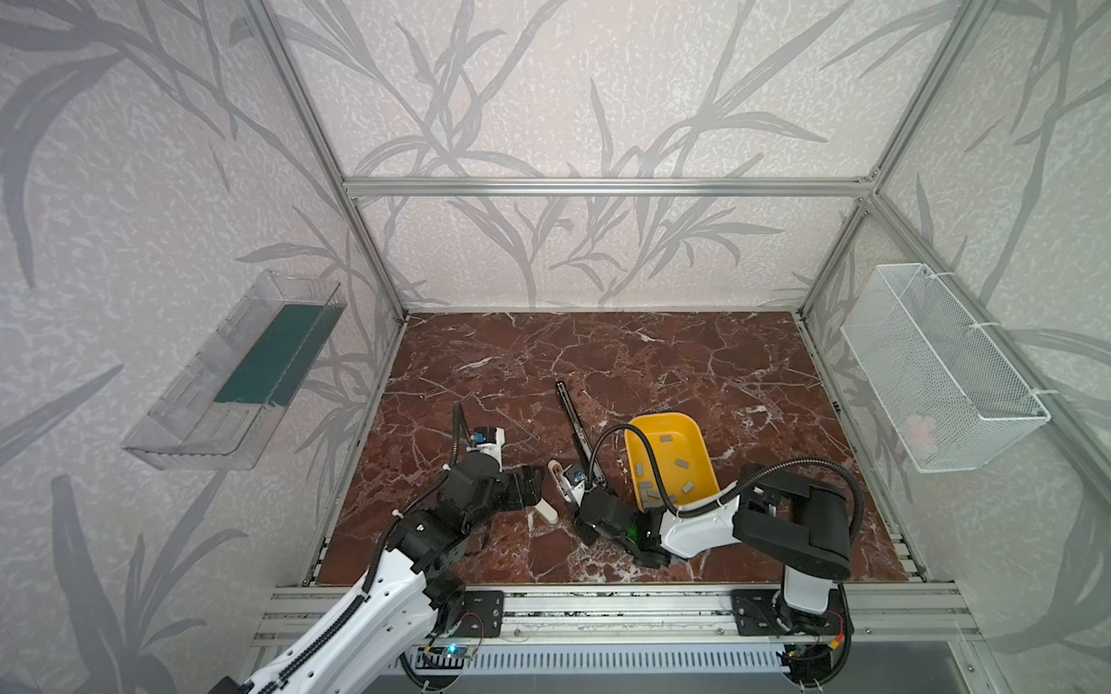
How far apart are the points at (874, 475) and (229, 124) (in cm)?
142.4
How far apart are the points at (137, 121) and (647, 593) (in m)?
1.041
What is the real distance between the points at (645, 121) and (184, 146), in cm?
76.9
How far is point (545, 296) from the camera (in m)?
1.248
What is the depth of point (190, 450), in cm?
62.0
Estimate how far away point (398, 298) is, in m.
1.218
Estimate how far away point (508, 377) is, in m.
1.089
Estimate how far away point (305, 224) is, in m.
0.872
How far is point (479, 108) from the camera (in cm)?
85.8
